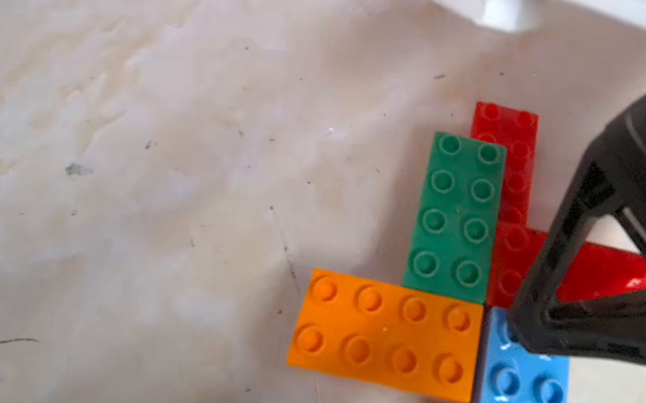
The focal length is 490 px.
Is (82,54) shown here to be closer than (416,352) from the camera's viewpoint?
No

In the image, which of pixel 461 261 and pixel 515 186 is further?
pixel 515 186

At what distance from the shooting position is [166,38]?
0.974 feet

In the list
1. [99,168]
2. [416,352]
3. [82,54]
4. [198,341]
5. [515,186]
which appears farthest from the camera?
[82,54]

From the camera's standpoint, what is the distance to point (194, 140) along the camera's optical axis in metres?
0.268

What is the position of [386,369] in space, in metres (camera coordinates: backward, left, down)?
(-0.170, -0.023, 0.053)

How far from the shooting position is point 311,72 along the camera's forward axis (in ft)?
0.895

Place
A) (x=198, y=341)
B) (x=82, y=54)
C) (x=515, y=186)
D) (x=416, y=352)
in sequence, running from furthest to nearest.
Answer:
1. (x=82, y=54)
2. (x=198, y=341)
3. (x=515, y=186)
4. (x=416, y=352)

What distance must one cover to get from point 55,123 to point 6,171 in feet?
0.094

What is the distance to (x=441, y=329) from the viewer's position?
0.170 metres

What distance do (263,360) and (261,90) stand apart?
0.418ft

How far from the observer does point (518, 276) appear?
17.0 cm

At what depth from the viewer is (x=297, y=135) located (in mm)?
259

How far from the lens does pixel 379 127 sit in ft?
0.828

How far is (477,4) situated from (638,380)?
0.163 m

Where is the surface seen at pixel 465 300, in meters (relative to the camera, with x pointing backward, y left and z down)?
(-0.172, -0.052, 0.034)

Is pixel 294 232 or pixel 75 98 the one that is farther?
pixel 75 98

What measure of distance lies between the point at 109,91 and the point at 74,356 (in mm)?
123

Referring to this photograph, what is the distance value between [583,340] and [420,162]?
0.124m

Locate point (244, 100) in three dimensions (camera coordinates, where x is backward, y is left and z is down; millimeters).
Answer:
(-272, 36, -50)

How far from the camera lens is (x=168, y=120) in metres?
0.275

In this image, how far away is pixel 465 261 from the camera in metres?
0.175

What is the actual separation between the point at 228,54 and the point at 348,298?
0.161 m
